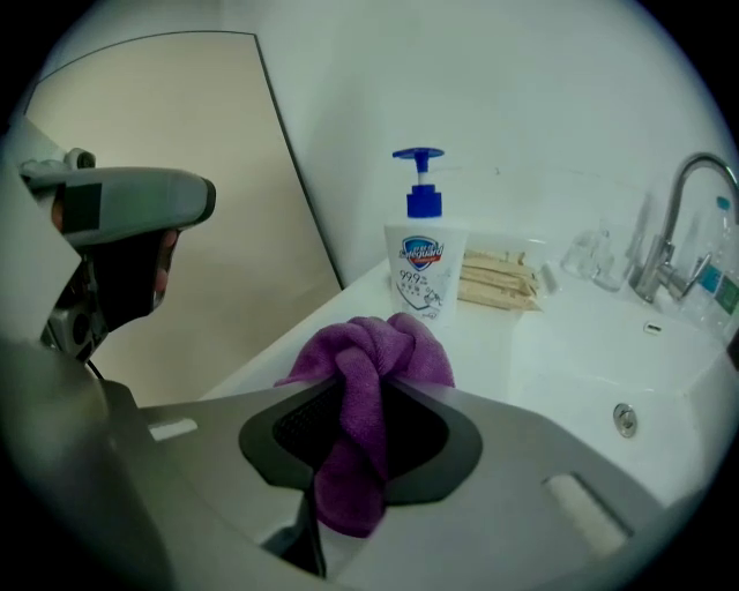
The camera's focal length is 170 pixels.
**Question:** Determine whether the point at <440, 223> is positioned farther from the camera than the point at <529, 266>.
**Answer:** No.

**Question:** What distance separates the point at <525, 334> from the camera?
**Answer:** 15.4 cm.

**Question:** I want to know how far the point at <448, 214> is from the camera.
**Answer:** 33.2 cm.

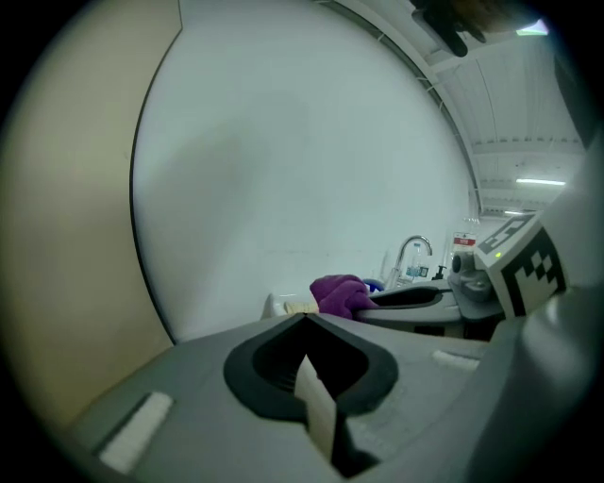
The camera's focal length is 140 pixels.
**Question:** Determine whether the point at <213, 206> is positioned farther from the camera than the point at <414, 323>.
**Answer:** Yes.

**Question:** What distance separates the point at <181, 318> from the camera?
**Answer:** 29.3 cm.

**Question:** I want to know how far the point at <238, 145> is from the camera.
**Answer:** 30.3 cm.

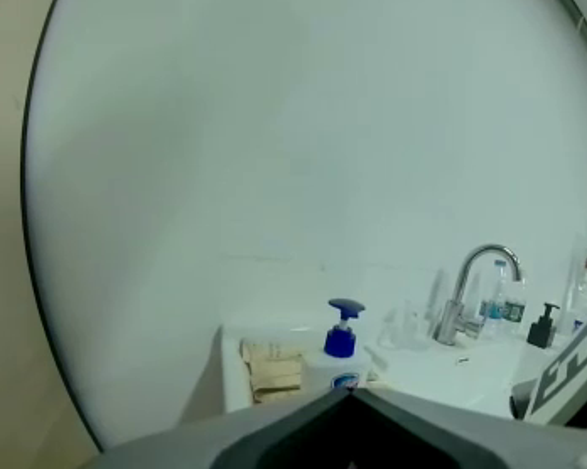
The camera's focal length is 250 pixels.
**Question:** Determine whether the point at <378, 140> is positioned farther from the camera than the point at <522, 407>.
**Answer:** Yes.

**Question:** What distance separates the point at <323, 225> from the camera?
**Answer:** 47.6 cm.

**Question:** I want to know how far the point at <135, 400> is from the camera.
**Answer:** 40.9 cm.

